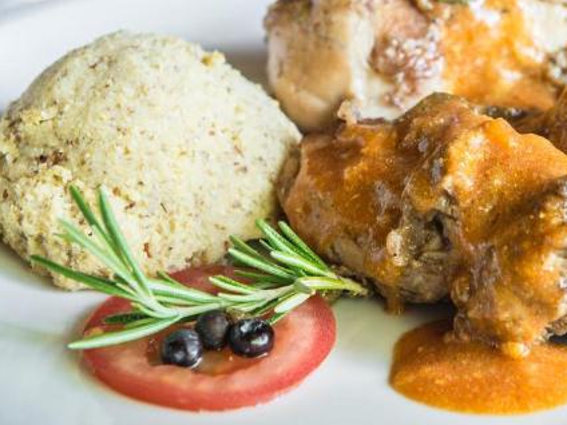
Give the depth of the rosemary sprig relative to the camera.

426 mm

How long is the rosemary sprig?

66 mm

